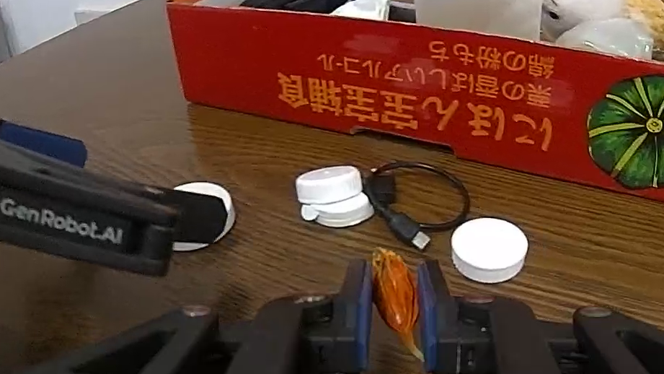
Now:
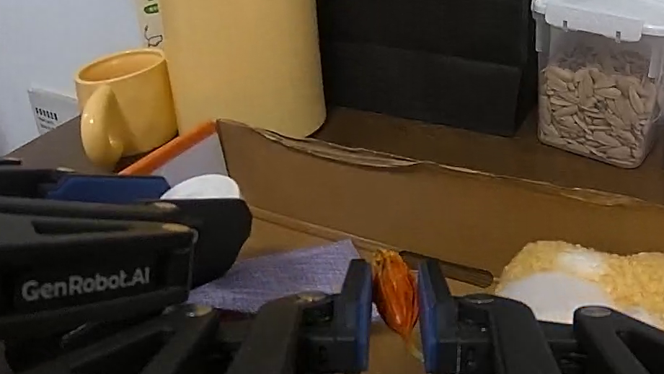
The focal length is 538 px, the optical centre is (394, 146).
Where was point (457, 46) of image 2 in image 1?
out of view
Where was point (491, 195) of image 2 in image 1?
out of view
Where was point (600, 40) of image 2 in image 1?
out of view
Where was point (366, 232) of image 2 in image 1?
hidden
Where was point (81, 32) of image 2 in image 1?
out of view
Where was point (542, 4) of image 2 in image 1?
out of view
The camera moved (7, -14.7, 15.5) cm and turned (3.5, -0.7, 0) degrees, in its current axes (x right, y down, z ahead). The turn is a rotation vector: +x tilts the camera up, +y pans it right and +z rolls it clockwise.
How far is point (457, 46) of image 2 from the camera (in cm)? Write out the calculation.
Same point in image 1: out of view, so can't triangulate
Depth by eye: about 45.7 cm
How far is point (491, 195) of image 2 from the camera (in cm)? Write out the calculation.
Same point in image 1: out of view, so can't triangulate
Depth by eye: about 27.2 cm
